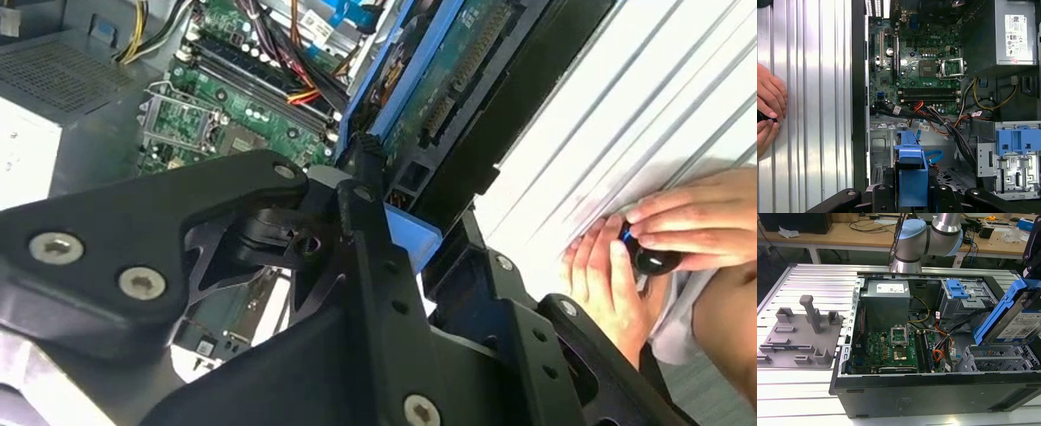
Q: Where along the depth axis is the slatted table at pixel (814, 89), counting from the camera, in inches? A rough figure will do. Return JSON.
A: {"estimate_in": 18}
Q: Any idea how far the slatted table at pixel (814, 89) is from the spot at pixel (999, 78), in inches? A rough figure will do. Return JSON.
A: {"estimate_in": 19}
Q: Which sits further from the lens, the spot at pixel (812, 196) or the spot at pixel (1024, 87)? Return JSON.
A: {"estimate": "spot at pixel (812, 196)"}
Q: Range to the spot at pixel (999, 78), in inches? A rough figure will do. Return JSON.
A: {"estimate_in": 18}
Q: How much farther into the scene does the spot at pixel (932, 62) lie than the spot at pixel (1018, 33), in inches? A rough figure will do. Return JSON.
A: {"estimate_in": 5}
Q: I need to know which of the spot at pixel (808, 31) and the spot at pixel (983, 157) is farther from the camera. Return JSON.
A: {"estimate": "spot at pixel (808, 31)"}
